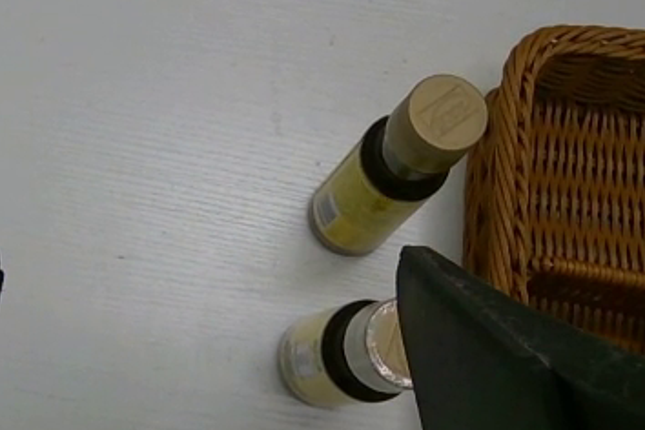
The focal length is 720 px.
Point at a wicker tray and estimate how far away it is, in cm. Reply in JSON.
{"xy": [640, 204], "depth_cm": 38.6}
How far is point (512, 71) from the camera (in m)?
0.345
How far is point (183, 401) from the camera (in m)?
0.351
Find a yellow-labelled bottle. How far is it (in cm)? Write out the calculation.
Position in the image: (401, 163)
Edges: (366, 133), (429, 196)
Size in pixels = √((429 - 366)² + (196 - 133)²) = 89 px
Actual size ≈ 3.4 cm
Depth = focal length × actual size / size in pixels = 720 × 3.4 / 89 = 27.5 cm
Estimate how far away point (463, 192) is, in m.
0.390
